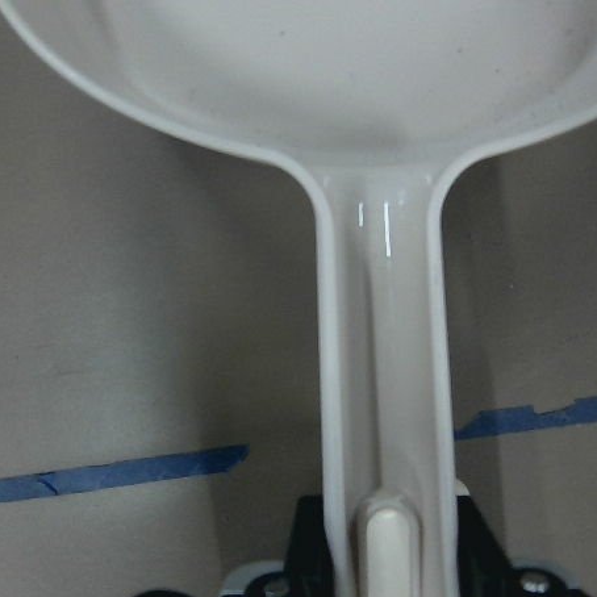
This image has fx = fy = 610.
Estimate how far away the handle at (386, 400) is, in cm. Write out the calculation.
True size: about 3.2 cm
Endpoints: (323, 403), (449, 398)
Size in pixels = sqrt((449 - 323)^2 + (403 - 398)^2) = 126 px
Distance = focal length * true size / size in pixels = 610 * 3.2 / 126 = 15.5 cm
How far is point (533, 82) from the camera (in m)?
0.21
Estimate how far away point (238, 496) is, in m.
0.24
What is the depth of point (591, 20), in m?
0.21
